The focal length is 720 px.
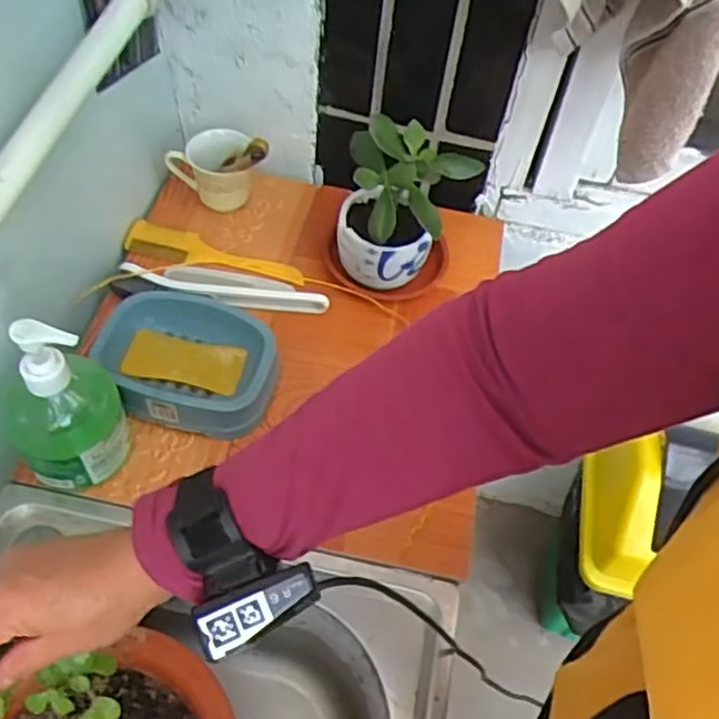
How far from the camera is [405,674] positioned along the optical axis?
0.54m

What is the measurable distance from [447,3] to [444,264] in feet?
1.39

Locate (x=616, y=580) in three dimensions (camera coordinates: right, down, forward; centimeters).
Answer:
(33.4, 28.8, 93.2)

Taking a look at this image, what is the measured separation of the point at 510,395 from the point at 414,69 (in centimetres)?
90.0

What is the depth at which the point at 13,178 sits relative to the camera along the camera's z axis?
48.6cm

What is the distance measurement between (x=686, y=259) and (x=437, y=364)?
13.1 centimetres

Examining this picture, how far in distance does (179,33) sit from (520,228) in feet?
1.45

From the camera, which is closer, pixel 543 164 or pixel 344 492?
pixel 344 492

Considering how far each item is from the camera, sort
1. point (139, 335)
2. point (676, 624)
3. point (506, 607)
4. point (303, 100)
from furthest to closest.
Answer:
point (506, 607)
point (303, 100)
point (139, 335)
point (676, 624)

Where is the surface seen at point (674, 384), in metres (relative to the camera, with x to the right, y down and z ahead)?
(0.127, 0.010, 0.290)

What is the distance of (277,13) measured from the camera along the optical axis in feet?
2.43

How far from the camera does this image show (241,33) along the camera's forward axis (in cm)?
76.5

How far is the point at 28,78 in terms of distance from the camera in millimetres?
671

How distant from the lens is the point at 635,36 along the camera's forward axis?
57.7 centimetres

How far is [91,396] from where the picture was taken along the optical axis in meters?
0.56

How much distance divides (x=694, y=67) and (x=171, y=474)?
1.750 feet

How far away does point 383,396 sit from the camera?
0.36 metres

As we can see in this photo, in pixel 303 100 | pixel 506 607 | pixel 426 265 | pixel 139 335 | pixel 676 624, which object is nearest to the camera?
pixel 676 624

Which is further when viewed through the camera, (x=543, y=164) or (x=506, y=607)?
(x=506, y=607)

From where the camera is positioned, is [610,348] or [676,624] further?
[610,348]

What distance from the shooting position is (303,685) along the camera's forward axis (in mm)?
665

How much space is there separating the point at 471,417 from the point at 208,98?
2.018 ft

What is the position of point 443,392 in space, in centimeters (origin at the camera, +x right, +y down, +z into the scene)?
(4.1, 1.6, 35.3)
